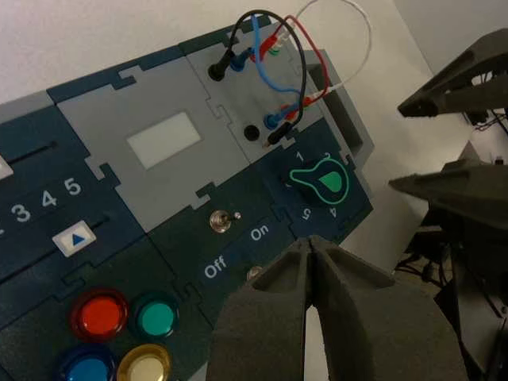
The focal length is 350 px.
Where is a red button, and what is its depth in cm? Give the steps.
Position in the image: (98, 313)
Edge pixels: (98, 289), (98, 340)
Size in the image = 340 - 289 = 51 px
Physical size ≈ 3.0 cm
Distance = focal length × physical size / size in the image = 350 × 3.0 / 51 = 20.6 cm
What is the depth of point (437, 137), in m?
0.596
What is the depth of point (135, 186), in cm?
23.5
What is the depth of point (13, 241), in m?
0.194
